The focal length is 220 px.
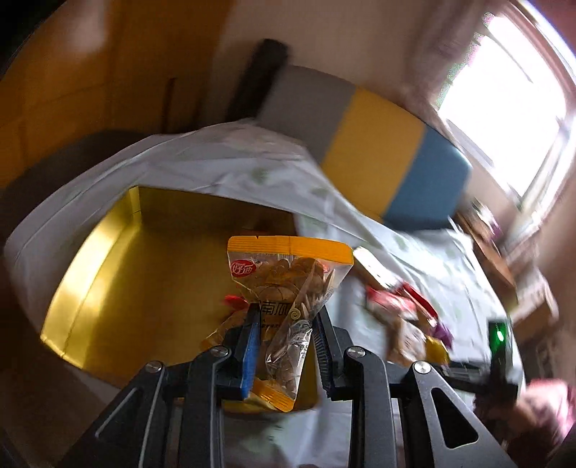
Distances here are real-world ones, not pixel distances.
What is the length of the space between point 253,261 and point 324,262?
0.04 meters

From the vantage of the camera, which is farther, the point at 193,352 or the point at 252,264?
the point at 193,352

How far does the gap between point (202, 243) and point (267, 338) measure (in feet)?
0.78

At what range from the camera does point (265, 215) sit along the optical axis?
341 mm

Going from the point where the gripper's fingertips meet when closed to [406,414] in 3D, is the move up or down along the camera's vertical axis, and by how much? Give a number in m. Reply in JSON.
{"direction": "down", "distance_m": 0.024}

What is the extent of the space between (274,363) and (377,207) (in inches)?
41.18

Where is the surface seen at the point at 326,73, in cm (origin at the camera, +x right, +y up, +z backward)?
(18.7, 82.3, -76.9)

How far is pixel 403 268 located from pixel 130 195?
0.54m

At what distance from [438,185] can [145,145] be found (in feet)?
4.00

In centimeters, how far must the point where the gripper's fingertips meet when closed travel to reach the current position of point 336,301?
20.7

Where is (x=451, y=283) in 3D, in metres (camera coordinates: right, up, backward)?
(0.469, -0.092, -0.495)

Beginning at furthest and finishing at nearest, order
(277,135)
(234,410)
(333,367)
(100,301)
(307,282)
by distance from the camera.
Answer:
(277,135) > (100,301) > (234,410) > (307,282) > (333,367)

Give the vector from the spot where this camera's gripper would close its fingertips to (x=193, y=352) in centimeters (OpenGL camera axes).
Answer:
(-9.9, -7.4, -7.4)

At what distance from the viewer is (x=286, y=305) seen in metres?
0.11

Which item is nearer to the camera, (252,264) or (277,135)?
(252,264)

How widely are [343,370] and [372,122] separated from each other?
1046 millimetres

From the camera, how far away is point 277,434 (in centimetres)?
16.6

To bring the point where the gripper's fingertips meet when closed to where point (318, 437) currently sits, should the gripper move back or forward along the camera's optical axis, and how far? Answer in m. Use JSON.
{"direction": "forward", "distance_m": 0.044}

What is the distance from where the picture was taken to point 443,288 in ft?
1.52

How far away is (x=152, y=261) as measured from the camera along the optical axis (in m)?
0.26

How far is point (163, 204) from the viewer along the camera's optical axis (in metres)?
0.31

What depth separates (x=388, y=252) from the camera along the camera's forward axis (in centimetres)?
43.8

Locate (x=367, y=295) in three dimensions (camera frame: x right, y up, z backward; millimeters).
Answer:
(133, -71, -338)

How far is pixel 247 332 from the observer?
3.58 inches

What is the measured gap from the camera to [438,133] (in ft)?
2.54

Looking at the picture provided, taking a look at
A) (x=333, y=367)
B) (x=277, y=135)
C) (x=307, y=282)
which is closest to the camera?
(x=333, y=367)

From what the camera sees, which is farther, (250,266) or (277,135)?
(277,135)
